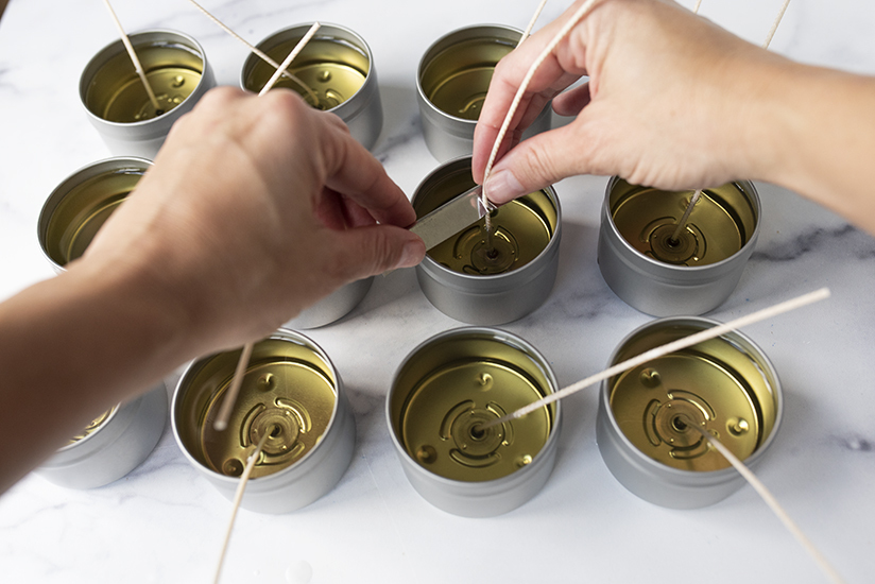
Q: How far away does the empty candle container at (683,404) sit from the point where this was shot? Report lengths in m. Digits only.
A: 0.384
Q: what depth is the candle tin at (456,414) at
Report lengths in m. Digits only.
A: 0.394
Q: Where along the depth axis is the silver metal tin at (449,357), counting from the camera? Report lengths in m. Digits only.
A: 0.394
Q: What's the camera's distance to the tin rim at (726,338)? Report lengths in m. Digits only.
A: 0.371
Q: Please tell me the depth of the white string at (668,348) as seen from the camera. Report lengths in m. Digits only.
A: 0.333
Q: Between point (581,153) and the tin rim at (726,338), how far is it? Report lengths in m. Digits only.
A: 0.089
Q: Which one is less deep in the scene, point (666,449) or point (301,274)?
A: point (301,274)
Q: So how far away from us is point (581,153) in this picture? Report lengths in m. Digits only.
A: 0.354
